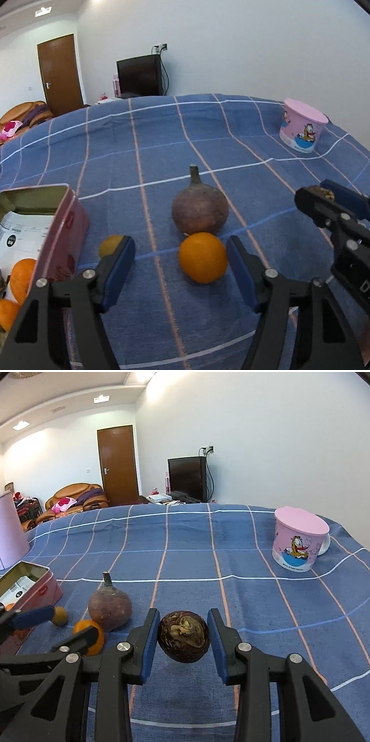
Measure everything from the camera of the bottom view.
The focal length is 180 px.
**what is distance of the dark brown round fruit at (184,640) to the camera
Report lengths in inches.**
3.8 inches.

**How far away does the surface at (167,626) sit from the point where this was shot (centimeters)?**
10.3 centimeters.

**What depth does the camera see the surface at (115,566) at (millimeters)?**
284 millimeters.

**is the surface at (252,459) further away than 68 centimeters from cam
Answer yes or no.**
Yes.

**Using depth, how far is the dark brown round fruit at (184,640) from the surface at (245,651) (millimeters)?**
41 millimeters.

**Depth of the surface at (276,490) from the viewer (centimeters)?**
96.4 centimeters.

